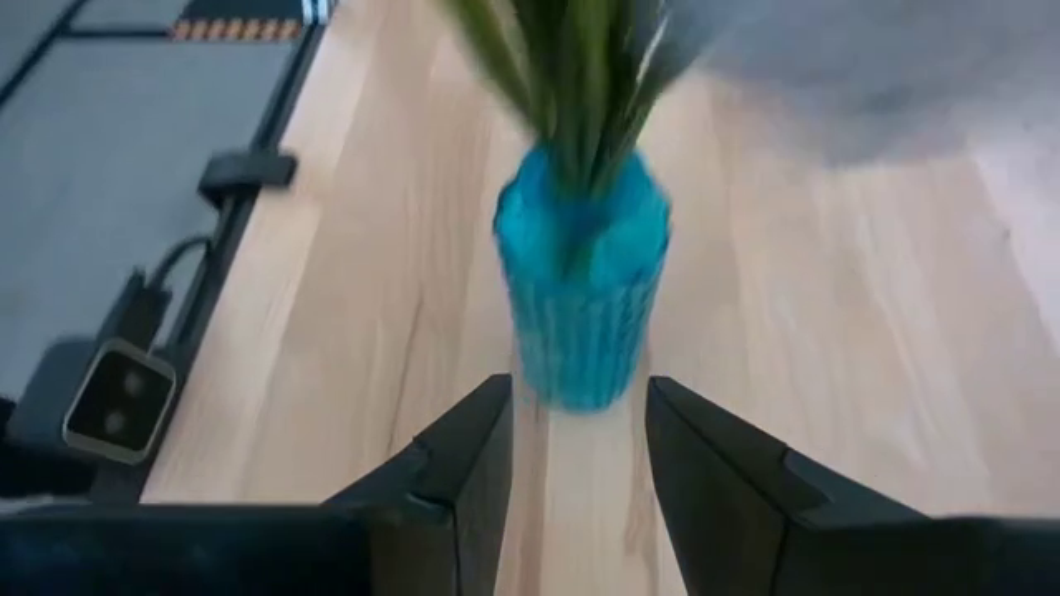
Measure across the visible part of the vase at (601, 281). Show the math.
Real size ≈ 4.6 cm
Edge pixels: (506, 276), (656, 284)
Apparent size = √((656 − 506)² + (284 − 276)²) = 150 px
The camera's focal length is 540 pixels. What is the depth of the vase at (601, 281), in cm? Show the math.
Depth = focal length × real size / apparent size = 540 × 4.6 / 150 = 16.6 cm
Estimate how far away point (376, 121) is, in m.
0.35
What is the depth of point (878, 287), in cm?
26.7
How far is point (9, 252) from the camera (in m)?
1.39
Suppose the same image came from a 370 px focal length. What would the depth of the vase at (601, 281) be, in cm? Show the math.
Depth = focal length × real size / apparent size = 370 × 4.6 / 150 = 11.3 cm
